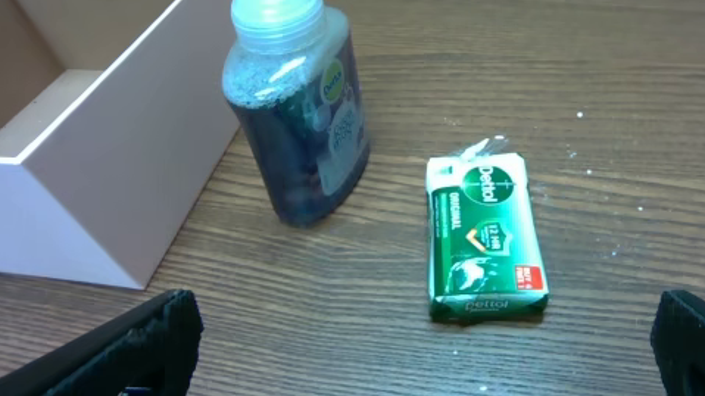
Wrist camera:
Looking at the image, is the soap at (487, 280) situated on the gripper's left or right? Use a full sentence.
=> To center on the soap at (487, 280), the arm must translate right.
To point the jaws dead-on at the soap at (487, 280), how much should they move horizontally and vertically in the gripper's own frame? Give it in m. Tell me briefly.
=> You'd move 0.031 m to the right and 0.078 m down.
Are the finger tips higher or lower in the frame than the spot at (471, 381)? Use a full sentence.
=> The finger tips are higher in the frame.
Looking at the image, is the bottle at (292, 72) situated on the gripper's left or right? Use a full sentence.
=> To center on the bottle at (292, 72), the arm must translate left.
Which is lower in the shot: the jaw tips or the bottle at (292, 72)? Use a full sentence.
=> In the shot, the jaw tips appear lower than the bottle at (292, 72).
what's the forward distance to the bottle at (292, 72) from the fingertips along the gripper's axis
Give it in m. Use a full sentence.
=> Only counting the approach direction, the bottle at (292, 72) is forward of the fingertip plane by 0.142 m.
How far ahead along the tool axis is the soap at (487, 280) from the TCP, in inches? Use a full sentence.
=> The approach-axis offset between the TCP and the soap at (487, 280) is 4.0 in.
